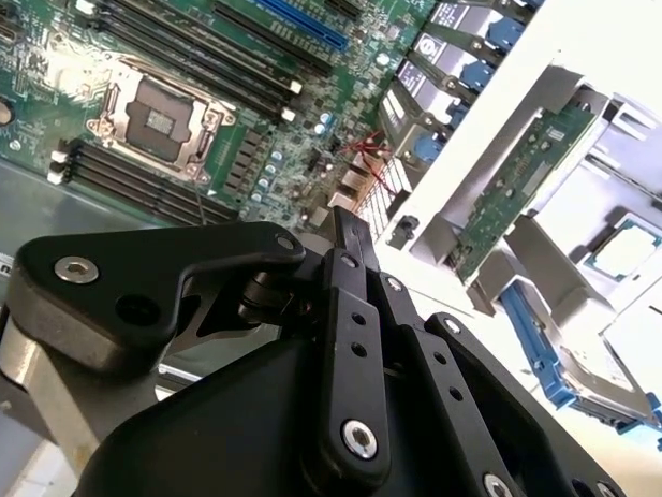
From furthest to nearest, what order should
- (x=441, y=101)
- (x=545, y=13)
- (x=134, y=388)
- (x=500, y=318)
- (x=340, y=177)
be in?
1. (x=500, y=318)
2. (x=340, y=177)
3. (x=441, y=101)
4. (x=545, y=13)
5. (x=134, y=388)

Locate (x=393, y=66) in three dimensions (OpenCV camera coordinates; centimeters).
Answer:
(4.5, -13.3, 30.7)

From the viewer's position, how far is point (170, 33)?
29.3cm

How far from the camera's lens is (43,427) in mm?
72

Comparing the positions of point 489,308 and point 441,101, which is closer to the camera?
point 441,101

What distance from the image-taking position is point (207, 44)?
297mm

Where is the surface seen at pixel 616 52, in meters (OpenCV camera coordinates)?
(0.218, -0.150, 0.321)

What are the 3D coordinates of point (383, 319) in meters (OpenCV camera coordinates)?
(0.013, 0.018, 0.109)

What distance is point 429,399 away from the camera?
0.08 metres

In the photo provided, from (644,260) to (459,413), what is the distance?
420mm

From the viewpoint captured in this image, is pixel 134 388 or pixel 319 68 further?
pixel 319 68

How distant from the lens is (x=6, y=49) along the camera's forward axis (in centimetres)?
30.1

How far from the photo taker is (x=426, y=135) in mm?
219

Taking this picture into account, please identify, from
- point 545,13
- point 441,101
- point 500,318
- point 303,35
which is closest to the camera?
point 545,13

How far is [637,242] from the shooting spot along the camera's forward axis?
0.39m

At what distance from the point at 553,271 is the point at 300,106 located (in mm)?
224

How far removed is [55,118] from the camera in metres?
0.33

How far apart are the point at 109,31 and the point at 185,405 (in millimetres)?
317

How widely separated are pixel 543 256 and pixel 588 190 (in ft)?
0.31

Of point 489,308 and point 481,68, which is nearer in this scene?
point 481,68

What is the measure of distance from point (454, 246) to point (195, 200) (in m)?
0.23

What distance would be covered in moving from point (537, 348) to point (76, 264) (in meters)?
0.34

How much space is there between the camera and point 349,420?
0.06 m
